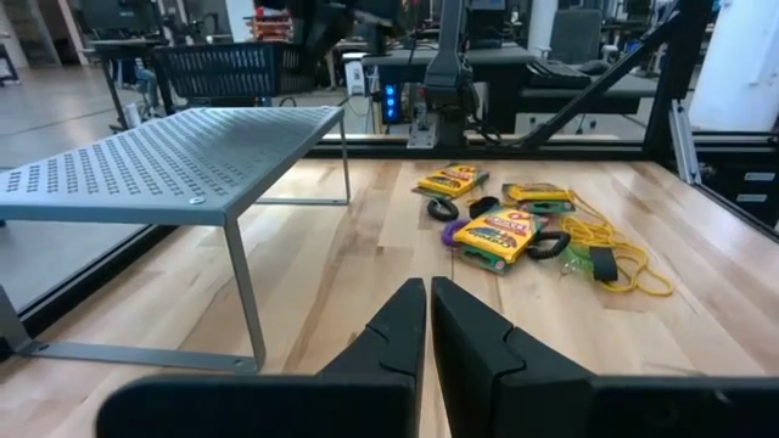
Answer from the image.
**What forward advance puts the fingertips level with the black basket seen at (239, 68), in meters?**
Approx. 0.324m.

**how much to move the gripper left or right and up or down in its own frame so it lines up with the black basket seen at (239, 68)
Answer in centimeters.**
16.5cm left / 6.7cm up.

